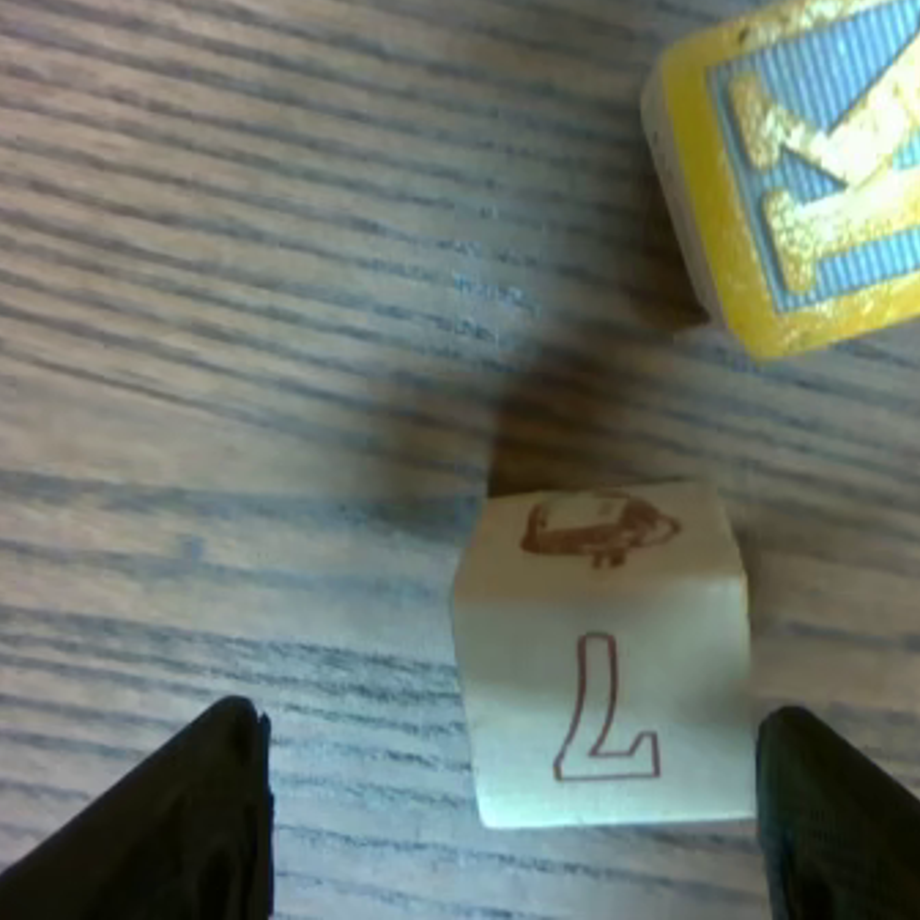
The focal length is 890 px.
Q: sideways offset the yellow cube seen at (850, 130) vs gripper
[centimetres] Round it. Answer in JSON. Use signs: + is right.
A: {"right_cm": 3}
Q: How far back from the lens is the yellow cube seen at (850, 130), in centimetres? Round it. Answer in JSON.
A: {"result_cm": 8}
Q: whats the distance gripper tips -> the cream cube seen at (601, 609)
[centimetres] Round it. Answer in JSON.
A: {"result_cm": 2}
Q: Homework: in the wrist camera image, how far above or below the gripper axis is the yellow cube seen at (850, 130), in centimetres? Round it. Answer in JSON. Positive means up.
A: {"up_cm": 6}
